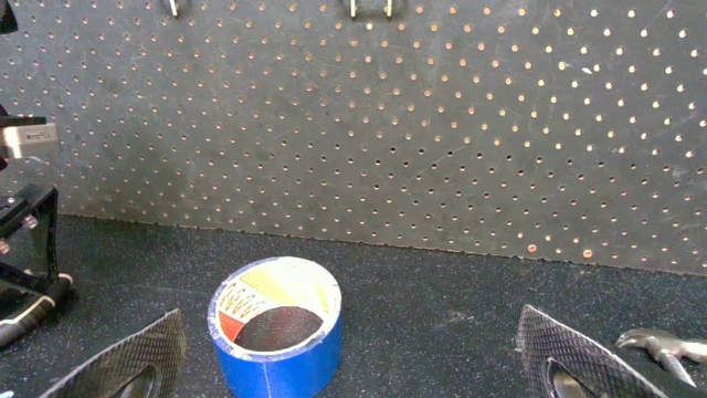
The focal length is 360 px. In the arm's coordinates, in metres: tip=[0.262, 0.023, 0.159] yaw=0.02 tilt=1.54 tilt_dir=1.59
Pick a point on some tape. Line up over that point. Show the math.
Tape: pixel (276, 325)
Spot straight below the gripper: below the image
Error right in the image ≈ -0.059 m
Error up in the image ≈ 0.126 m
Image right, in the arm's axes = (cos(yaw), sin(yaw)) = (cos(0.02), sin(0.02)) = (1.000, 0.020)
Image up, in the arm's axes = (-sin(yaw), cos(yaw)) = (-0.020, 1.000)
Move = error right × image right + error up × image up = -0.059 × (1.000, 0.020) + 0.126 × (-0.020, 1.000) = (-0.062, 0.125) m
Goal = tip + move = (0.262, 0.023) + (-0.062, 0.125) = (0.200, 0.148) m
Distance to move = √((-0.062)² + 0.125²) = 0.140 m
Lined up before the move (within 0.02 m)? 0.140 ≥ 0.02, so no
